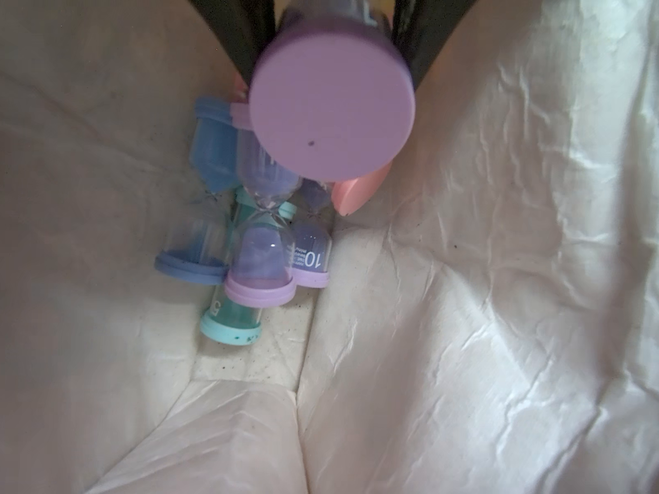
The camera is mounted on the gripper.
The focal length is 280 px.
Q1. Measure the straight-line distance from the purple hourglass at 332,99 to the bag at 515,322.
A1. 93 mm.

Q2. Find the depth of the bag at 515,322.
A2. 96 mm.

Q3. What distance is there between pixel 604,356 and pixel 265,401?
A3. 188 mm.

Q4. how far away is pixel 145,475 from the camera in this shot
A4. 124 mm.

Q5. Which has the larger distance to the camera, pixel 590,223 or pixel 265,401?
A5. Pixel 265,401.

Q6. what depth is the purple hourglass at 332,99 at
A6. 78 mm.

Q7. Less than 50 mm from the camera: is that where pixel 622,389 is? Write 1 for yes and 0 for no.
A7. 0

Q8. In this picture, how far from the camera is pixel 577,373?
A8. 76 mm.

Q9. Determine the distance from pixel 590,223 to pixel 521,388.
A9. 51 mm.

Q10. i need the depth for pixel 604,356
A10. 71 mm.

